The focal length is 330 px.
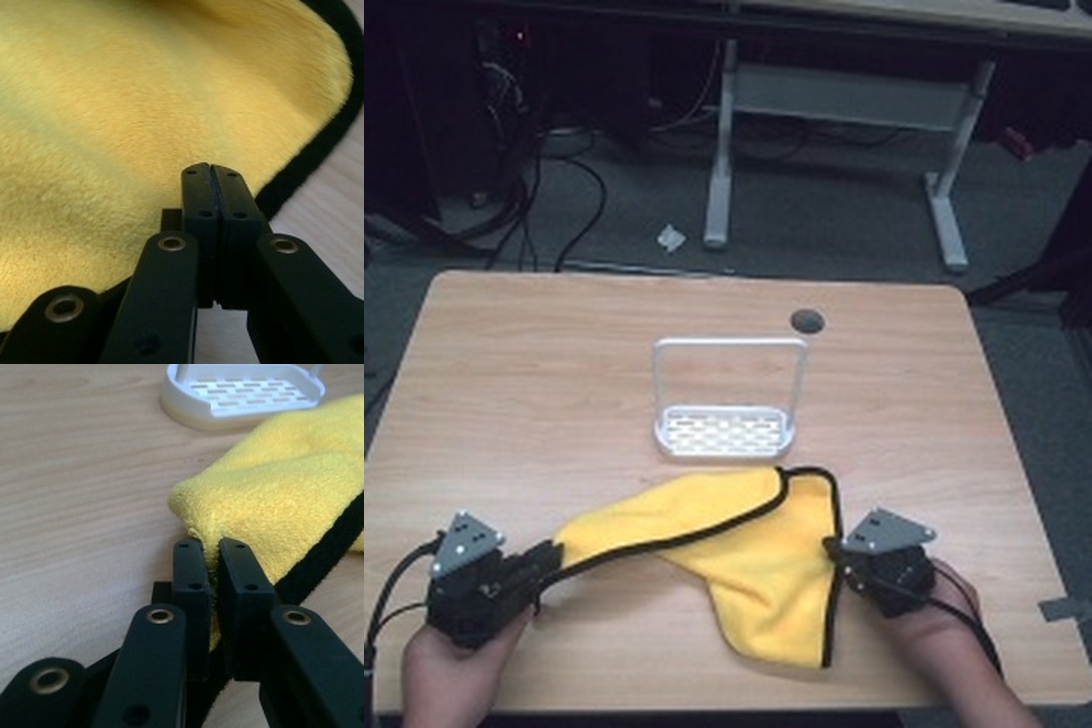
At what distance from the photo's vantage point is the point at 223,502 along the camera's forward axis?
137 mm

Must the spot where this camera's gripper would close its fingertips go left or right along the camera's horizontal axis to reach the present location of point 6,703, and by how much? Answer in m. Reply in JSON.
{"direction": "left", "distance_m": 0.037}

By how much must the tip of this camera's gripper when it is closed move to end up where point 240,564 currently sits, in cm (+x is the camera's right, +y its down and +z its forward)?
(0.8, 0.3, -2.0)

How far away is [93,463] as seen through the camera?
0.214 metres

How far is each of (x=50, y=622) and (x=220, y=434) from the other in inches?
7.88

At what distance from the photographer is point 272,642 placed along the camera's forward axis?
2.83 inches

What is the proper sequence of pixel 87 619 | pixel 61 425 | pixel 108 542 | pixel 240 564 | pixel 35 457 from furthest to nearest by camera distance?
pixel 61 425 > pixel 35 457 > pixel 108 542 > pixel 87 619 > pixel 240 564

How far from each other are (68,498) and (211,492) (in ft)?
0.302

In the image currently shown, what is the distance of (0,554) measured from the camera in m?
0.160

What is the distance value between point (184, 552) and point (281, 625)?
4.0 cm

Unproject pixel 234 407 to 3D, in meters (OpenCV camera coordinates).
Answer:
(0.044, -0.116, 0.275)

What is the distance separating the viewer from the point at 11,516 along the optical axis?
175 mm

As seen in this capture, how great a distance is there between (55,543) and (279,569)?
0.113m

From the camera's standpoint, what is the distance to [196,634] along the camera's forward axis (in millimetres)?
80

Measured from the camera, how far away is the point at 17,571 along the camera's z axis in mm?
157

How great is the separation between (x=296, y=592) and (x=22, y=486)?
0.158 m

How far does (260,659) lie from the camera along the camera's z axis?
0.264 ft

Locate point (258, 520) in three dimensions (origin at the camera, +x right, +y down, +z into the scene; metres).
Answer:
(0.032, -0.010, 0.137)

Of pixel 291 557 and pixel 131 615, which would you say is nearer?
pixel 291 557

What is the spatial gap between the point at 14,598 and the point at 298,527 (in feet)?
0.425

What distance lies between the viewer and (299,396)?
324mm

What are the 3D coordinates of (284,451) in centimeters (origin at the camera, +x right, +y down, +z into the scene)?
(6.0, -5.6, 19.5)

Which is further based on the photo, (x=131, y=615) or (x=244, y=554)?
(x=131, y=615)

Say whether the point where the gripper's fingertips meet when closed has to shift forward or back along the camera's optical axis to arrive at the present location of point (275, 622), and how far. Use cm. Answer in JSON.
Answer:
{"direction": "back", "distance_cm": 4.1}

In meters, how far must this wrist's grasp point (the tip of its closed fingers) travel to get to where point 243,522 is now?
0.031

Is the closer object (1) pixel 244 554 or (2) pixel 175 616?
(2) pixel 175 616

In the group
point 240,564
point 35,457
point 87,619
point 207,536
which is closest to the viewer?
point 240,564
